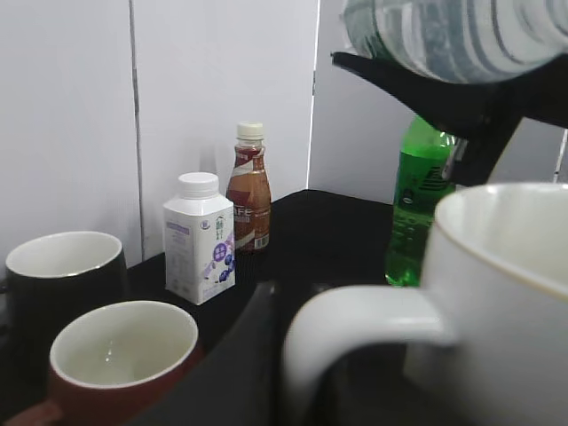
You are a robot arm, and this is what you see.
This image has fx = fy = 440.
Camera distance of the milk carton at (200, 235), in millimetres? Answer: 443 mm.
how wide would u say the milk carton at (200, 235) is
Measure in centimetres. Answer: 7.4 cm.
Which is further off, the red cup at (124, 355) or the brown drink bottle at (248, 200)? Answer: The brown drink bottle.
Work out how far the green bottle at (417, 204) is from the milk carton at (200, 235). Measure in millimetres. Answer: 224 mm.
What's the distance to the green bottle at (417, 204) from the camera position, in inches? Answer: 17.6 in.
